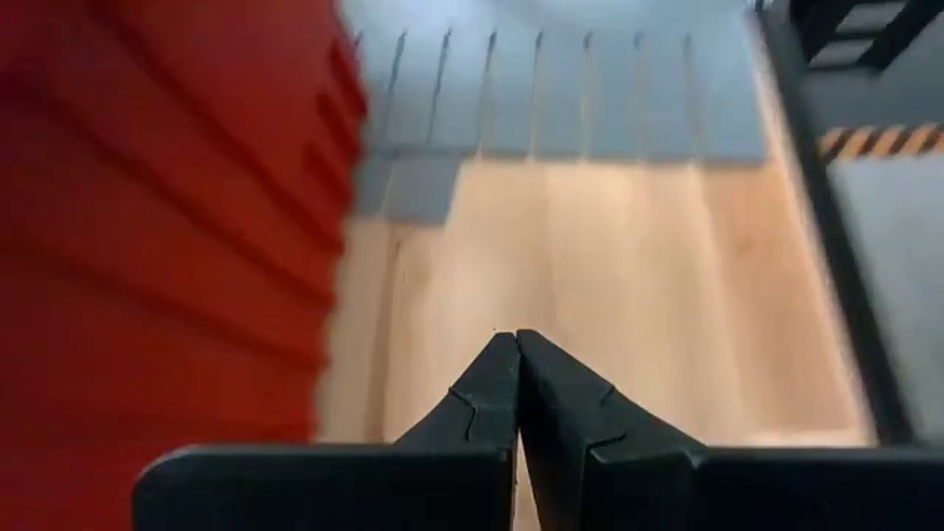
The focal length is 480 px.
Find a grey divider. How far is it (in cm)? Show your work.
Position in the image: (726, 89)
Endpoints: (696, 91), (756, 87)
Size in pixels = √((756 - 696)² + (91 - 87)²) = 60 px
Real size ≈ 3.7 cm
Distance = focal length × real size / size in pixels = 480 × 3.7 / 60 = 29.6 cm
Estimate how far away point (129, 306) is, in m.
0.131
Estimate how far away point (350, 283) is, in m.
0.278
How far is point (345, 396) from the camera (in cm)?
25.4
